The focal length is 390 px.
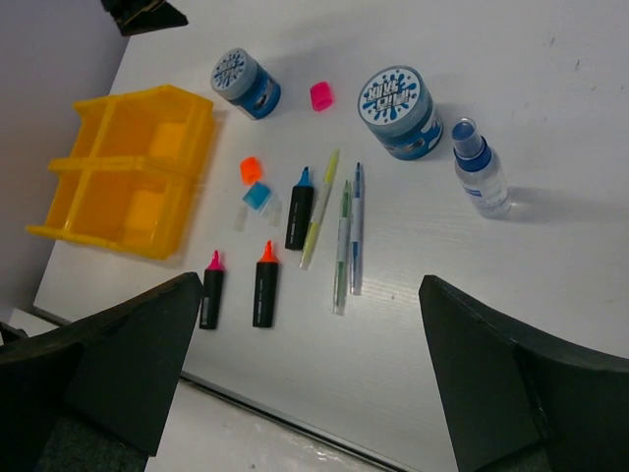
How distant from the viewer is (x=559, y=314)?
295 mm

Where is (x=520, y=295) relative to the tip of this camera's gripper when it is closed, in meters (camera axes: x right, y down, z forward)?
(0.167, 0.032, 0.163)

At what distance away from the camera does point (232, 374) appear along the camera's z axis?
0.44m

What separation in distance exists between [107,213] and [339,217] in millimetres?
407

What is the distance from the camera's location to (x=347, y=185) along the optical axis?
0.43 m

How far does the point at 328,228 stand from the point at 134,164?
0.29 m

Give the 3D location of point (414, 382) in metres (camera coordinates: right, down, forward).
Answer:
(0.080, 0.130, 0.335)

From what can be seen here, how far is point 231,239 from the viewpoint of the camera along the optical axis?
49.7cm

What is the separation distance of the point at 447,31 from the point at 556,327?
321 mm

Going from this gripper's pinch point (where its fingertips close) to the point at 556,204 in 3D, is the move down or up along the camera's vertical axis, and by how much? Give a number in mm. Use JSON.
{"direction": "up", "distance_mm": 43}

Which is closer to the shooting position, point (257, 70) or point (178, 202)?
point (257, 70)

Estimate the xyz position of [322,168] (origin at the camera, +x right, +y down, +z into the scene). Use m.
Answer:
(0.000, -0.076, 0.454)

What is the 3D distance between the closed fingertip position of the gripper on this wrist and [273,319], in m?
0.29

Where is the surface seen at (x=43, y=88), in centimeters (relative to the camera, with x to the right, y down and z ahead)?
(-54.5, -28.3, 74.4)

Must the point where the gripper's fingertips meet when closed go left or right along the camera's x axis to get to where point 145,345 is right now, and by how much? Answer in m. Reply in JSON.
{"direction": "left", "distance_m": 0.043}

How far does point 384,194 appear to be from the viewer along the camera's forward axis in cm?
40.2

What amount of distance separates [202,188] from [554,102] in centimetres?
43.9

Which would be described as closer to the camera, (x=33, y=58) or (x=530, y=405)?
(x=530, y=405)

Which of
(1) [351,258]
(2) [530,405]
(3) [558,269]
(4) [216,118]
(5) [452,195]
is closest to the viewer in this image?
(2) [530,405]

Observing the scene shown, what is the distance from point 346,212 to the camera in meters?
0.41

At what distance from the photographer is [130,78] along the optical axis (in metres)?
0.77

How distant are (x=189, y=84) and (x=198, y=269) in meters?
0.34

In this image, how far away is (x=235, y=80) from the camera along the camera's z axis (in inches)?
18.62

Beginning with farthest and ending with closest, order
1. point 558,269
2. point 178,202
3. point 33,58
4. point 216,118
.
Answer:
point 33,58 → point 216,118 → point 178,202 → point 558,269

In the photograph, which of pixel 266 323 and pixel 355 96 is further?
pixel 355 96

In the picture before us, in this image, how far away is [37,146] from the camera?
74.2 cm

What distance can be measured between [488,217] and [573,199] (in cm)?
6.6
